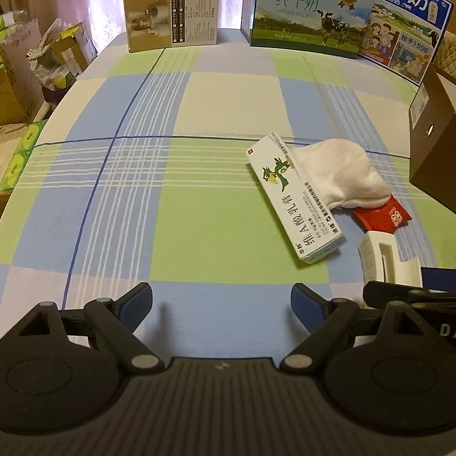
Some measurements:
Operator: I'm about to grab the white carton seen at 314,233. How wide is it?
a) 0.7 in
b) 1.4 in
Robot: b
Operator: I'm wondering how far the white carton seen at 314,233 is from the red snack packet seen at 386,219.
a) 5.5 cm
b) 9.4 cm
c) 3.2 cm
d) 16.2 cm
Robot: b
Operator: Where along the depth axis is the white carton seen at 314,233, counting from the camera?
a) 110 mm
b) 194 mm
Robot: b
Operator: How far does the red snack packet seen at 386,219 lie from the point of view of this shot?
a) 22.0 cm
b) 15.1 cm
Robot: a
